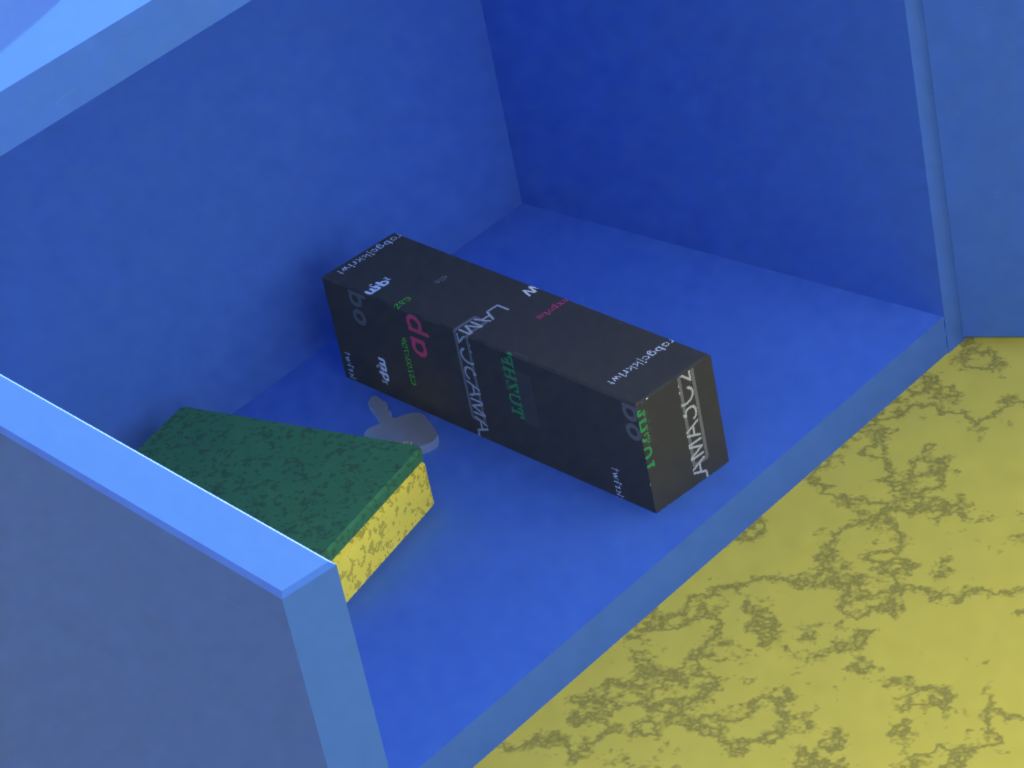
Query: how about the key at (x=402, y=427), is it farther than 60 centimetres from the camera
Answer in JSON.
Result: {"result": true}
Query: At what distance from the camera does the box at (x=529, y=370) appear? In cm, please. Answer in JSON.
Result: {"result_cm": 116.5}
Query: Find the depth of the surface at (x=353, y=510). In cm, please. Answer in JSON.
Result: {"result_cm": 113.9}
